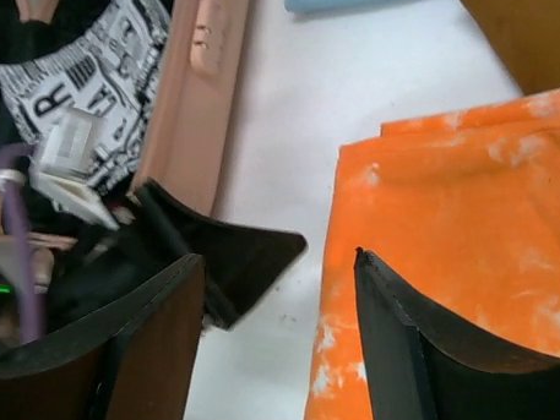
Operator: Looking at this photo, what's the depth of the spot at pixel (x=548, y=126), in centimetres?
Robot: Approximately 25.5 centimetres.
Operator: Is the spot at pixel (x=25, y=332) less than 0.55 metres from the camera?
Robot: yes
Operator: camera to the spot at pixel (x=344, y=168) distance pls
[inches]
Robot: About 14.2 inches.
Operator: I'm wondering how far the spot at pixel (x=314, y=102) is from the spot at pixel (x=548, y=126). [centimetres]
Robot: Roughly 23.6 centimetres in a straight line.
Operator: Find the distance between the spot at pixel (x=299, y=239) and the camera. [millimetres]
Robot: Looks like 335 millimetres.
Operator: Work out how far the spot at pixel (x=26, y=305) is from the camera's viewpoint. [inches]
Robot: Close to 9.6 inches.
